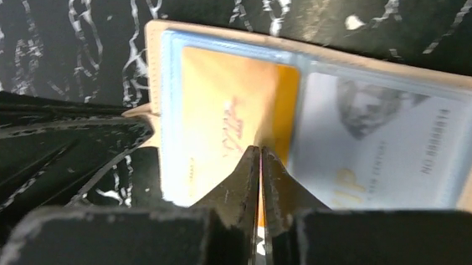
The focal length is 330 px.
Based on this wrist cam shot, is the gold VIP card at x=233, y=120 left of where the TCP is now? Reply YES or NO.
YES

